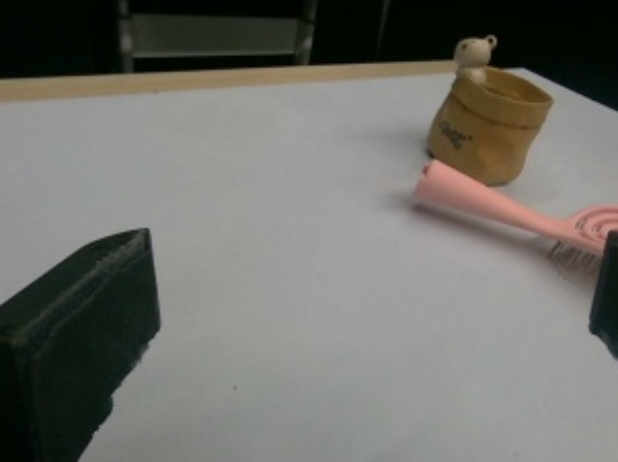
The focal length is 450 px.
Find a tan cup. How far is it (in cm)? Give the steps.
Location: (489, 118)
Edge pixels: (443, 101), (528, 143)
Apparent size = sqrt((528 - 443)^2 + (143 - 101)^2) = 95 px
True size: about 7.6 cm
Distance = focal length * true size / apparent size = 450 * 7.6 / 95 = 36.0 cm
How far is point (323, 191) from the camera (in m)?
0.324
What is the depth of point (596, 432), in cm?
20.9
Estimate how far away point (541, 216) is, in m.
0.304
